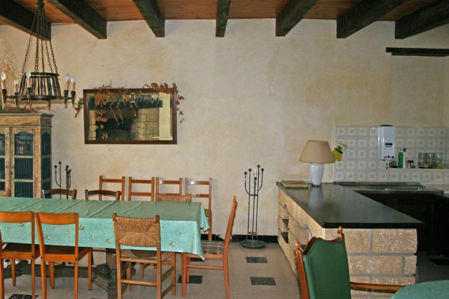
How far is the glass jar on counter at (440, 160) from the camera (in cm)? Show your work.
Endpoints: (440, 152), (440, 169)
Actual size ≈ 21.3 cm
Size in pixels = 169 - 152 = 17 px
Focal length ≈ 380 px
Distance from the camera = focal length × actual size / size in pixels = 380 × 21.3 / 17 = 476.1 cm
